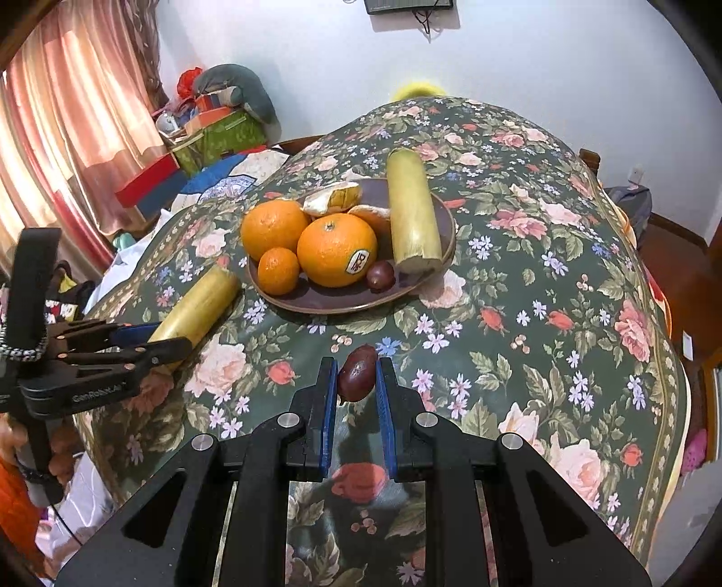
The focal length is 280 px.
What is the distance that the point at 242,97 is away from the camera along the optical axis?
121.3cm

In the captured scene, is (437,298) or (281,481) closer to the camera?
(281,481)

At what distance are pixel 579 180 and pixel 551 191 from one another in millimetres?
125

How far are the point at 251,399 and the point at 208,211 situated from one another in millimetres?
329

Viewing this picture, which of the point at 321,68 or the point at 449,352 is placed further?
the point at 321,68

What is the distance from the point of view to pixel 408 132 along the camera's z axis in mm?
429

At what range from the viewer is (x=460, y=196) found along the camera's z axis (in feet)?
0.95

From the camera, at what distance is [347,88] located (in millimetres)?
1173

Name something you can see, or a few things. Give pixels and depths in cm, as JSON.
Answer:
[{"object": "small mandarin", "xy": [279, 271], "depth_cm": 20.0}, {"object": "dark brown plate", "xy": [343, 300], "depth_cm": 20.7}, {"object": "dark green floral tablecloth", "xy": [542, 280], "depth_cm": 19.2}, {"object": "small dark fruit", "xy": [380, 276], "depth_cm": 19.7}, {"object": "dark reddish-brown fruit", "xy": [357, 373], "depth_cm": 11.4}]

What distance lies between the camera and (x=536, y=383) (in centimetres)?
14.3

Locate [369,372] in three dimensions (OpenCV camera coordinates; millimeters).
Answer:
(7, 30, 115)

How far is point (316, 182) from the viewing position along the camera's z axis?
1.368ft

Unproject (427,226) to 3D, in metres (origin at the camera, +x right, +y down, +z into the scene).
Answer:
(0.050, -0.049, 0.178)

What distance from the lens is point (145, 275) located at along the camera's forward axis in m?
0.35

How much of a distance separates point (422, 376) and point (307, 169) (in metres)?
0.44

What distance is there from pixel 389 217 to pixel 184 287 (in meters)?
0.22

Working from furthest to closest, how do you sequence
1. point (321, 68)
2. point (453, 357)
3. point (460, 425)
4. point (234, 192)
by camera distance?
point (321, 68) > point (234, 192) > point (453, 357) > point (460, 425)

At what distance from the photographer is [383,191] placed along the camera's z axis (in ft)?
0.96
